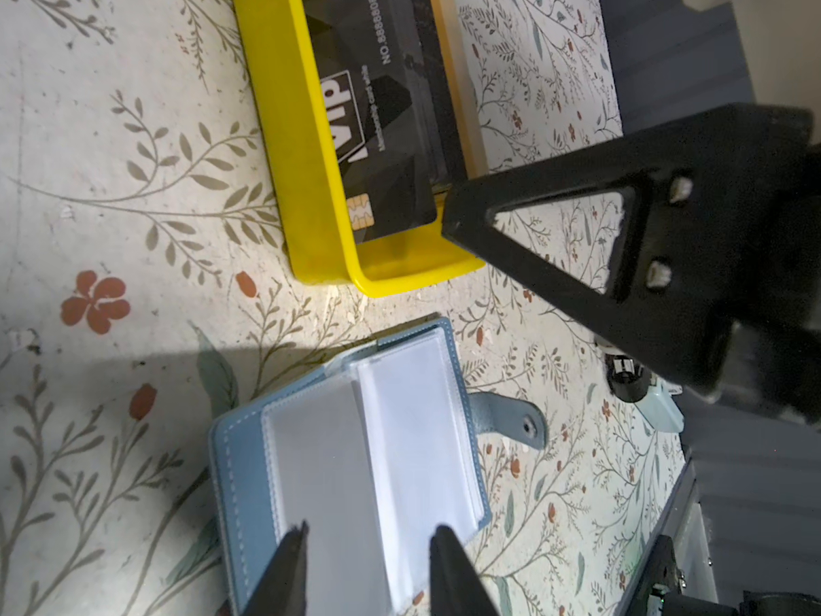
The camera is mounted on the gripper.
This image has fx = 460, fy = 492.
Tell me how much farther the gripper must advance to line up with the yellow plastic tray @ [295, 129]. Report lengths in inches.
Approximately 3.9 inches.

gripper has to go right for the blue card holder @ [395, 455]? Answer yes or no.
yes

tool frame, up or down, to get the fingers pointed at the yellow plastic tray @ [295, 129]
Move up.

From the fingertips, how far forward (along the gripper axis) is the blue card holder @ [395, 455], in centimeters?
Close to 7.9 centimeters.

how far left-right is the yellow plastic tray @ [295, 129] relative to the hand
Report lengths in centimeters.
Best guess: 2.3 centimeters left.

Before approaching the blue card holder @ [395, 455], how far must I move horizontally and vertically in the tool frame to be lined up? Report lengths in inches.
It's 0.5 inches right and 2.2 inches down.

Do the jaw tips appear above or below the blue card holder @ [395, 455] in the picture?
The jaw tips appear below the blue card holder @ [395, 455] in the picture.

